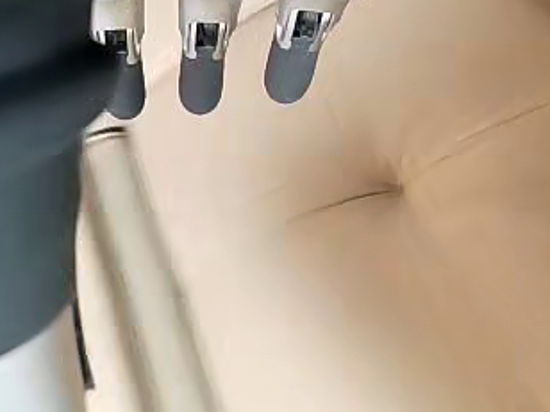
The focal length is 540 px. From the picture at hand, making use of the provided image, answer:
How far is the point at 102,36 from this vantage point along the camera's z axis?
123 millimetres

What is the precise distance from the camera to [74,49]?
5.4 cm

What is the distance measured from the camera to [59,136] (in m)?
0.054

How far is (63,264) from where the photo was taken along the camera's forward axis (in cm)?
6.5

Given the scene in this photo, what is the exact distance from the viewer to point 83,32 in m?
0.055

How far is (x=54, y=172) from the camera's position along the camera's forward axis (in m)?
0.057
